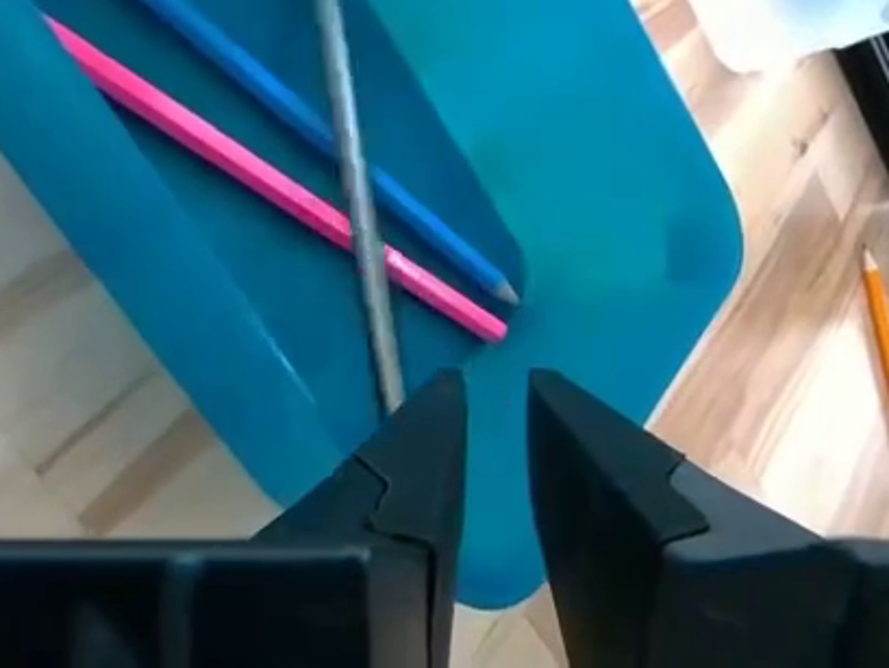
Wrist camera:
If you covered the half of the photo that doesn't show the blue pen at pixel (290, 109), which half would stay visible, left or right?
left
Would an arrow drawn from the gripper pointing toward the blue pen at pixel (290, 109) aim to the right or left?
left
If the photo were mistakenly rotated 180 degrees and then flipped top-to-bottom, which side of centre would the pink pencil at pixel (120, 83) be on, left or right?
right
